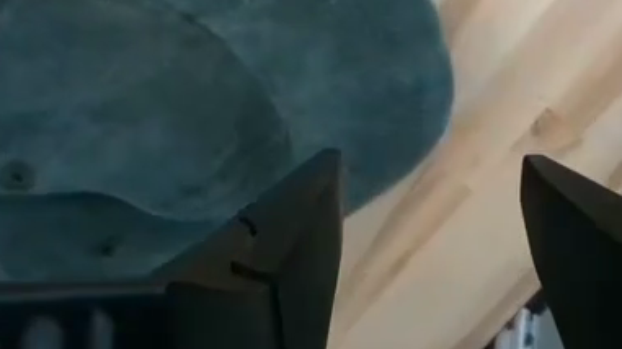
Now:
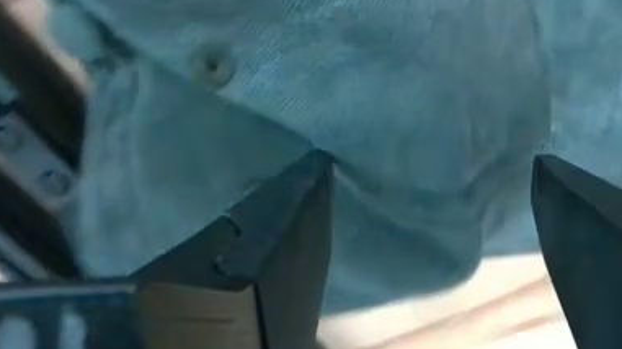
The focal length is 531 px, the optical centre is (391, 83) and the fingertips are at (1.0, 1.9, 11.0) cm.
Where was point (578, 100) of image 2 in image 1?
[288, 91]
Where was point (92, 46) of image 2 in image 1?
out of view
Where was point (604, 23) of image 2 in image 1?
[279, 37]
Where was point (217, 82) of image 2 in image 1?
[26, 186]
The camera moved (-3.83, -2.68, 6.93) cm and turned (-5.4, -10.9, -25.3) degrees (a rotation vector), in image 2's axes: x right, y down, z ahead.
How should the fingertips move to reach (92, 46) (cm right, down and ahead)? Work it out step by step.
In image 1: out of view, so can't triangulate
Estimated depth ≈ 12.9 cm
Right of the camera = (x - centre x) · depth / focal length = (92 - 391) · 12.9 / 531 = -7.3 cm
Down from the camera = (y - centre y) · depth / focal length = (46 - 83) · 12.9 / 531 = -0.9 cm
From the fingertips = (right, down, depth) - fingertips = (-7.3, -0.9, 12.9) - (1.0, 1.9, 11.0) = (-8.3, -2.8, 1.9) cm
Between the fingers? no
